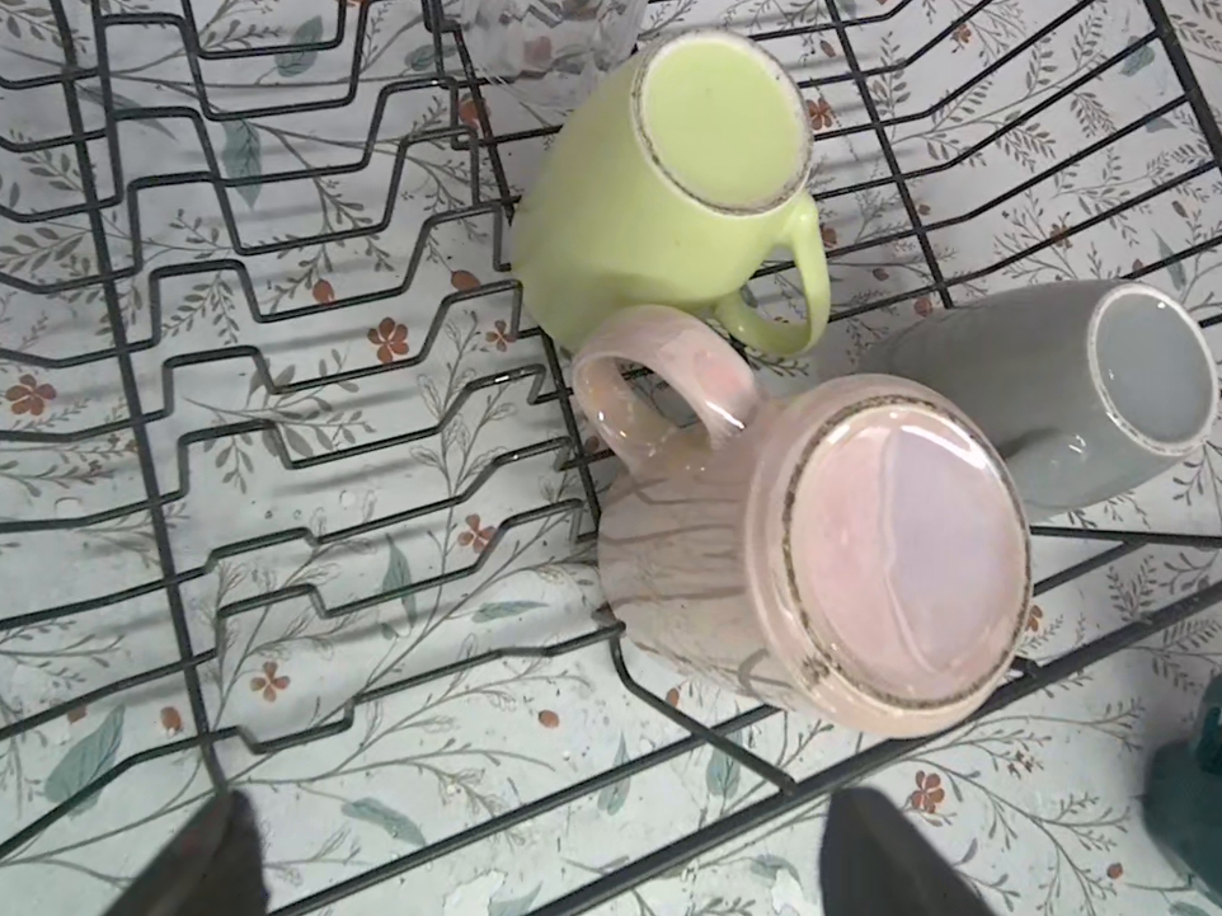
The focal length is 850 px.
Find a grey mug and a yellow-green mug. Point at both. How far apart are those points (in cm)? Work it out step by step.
Grey mug: at (1079, 367), depth ~ 26.0 cm
Yellow-green mug: at (664, 197), depth ~ 24.0 cm
Gap across the image ~ 13.7 cm
Depth gap = 26.0 - 24.0 = 2.0 cm
Total distance = sqrt(gap across the image**2 + depth gap**2) = sqrt(13.7**2 + 2.0**2) = 13.8 cm
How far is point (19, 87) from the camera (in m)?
0.31
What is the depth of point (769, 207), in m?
0.24
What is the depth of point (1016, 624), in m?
0.22
